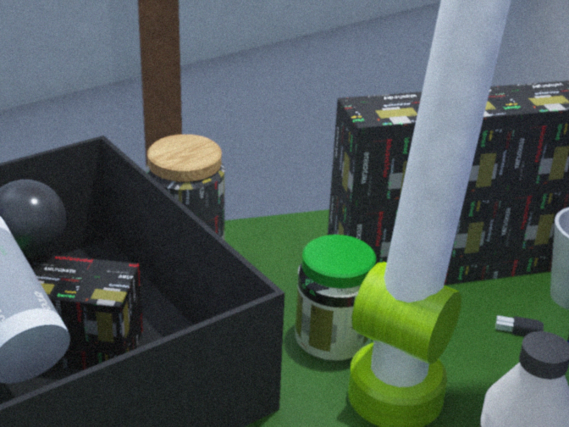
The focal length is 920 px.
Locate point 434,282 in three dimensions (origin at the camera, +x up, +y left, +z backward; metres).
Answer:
(-0.052, -0.113, -0.687)

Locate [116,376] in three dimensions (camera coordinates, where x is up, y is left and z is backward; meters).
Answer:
(-0.111, 0.114, -0.624)

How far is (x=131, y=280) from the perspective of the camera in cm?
76.7

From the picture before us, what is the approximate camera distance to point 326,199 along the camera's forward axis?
9.071 feet

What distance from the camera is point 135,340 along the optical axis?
0.80m

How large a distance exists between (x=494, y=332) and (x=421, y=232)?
224 mm

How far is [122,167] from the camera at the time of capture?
864mm

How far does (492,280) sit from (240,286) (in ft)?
0.99

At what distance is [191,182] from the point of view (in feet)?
2.76

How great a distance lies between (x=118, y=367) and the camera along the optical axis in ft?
2.04

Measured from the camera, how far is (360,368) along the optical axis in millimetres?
748

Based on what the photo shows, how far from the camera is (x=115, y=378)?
2.049 ft

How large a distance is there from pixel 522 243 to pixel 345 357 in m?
0.23

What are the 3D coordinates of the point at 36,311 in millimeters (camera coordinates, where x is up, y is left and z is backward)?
(-68, 171, -634)

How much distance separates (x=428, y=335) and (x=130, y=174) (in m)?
0.33

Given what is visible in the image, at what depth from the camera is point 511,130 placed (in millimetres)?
826

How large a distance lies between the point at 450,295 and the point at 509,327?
178 millimetres

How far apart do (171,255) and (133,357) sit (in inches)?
8.40
